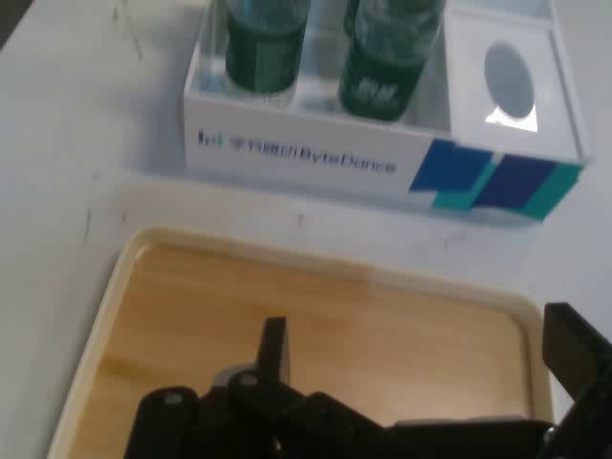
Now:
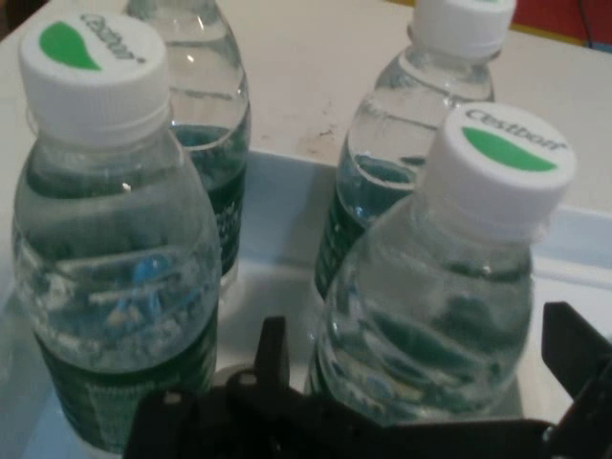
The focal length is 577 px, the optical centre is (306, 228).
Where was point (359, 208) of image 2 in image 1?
out of view
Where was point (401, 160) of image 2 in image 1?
out of view
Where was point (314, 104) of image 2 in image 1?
out of view
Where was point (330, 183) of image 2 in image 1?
out of view
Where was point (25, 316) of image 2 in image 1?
[209, 30]
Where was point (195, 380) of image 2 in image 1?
[297, 53]
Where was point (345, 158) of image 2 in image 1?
out of view
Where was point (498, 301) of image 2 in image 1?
out of view
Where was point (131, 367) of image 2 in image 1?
[278, 33]
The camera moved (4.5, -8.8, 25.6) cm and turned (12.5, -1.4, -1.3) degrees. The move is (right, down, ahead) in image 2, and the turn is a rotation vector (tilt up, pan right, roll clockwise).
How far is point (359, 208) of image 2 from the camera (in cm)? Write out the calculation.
In image 1: out of view, so can't triangulate
Estimated depth ~ 23.4 cm
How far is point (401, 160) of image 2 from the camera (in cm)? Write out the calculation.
In image 1: out of view, so can't triangulate
Estimated depth ~ 21.9 cm
